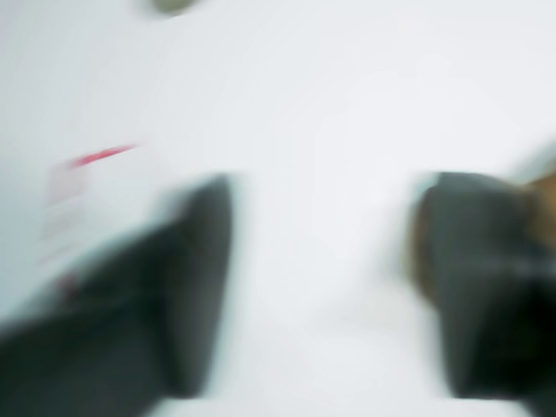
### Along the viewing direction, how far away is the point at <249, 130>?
around 380mm

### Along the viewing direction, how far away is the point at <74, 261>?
around 381mm

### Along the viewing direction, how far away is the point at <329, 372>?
around 287mm

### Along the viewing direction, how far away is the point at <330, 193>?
around 335mm

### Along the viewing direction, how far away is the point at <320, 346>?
around 295mm

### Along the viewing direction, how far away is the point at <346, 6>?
around 398mm

